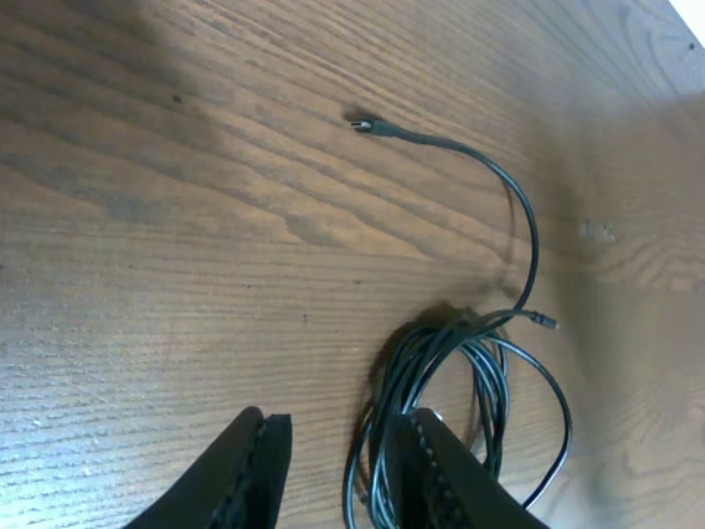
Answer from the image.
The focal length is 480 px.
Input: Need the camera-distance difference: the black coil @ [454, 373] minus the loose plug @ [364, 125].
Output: 5.8 cm
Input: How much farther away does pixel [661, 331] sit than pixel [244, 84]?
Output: 37.7 cm
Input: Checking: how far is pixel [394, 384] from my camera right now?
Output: 26.3 cm
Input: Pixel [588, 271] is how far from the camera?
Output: 44.6 cm
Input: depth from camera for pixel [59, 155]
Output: 16.4 cm
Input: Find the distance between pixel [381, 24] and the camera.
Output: 26.7 cm
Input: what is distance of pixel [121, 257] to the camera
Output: 17.8 cm
